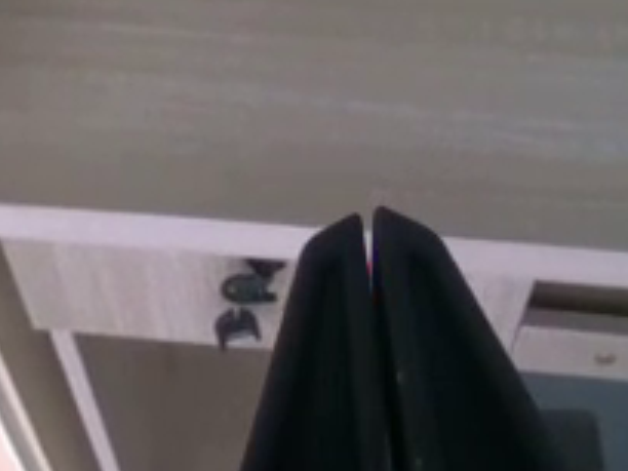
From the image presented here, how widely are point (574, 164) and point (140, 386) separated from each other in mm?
531

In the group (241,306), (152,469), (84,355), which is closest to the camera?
(241,306)

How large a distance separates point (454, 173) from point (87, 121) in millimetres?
194

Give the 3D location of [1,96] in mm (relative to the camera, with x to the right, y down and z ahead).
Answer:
(-169, -74, 542)

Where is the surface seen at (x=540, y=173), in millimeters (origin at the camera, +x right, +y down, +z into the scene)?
(115, -31, 523)

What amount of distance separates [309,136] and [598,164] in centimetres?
14.9

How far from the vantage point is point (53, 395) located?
2.512 ft

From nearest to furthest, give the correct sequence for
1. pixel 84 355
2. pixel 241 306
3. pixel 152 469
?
pixel 241 306 < pixel 84 355 < pixel 152 469

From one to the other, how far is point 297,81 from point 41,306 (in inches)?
8.12

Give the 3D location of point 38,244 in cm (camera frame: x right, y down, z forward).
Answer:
(-15.2, 0.5, 55.1)

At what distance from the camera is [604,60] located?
22.64 inches

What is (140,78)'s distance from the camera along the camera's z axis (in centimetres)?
55.4

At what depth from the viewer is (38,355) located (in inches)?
28.27

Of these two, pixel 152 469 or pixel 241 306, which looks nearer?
pixel 241 306

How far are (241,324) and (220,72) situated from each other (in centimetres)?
14.0

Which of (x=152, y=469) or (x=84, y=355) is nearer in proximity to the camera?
(x=84, y=355)

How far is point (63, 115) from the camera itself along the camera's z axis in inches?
21.08

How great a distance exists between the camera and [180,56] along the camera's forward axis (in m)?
0.565

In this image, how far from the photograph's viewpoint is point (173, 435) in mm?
1079

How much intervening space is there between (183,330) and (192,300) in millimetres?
33

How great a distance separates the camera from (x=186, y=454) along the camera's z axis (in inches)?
42.08

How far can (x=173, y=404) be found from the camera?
3.613 feet
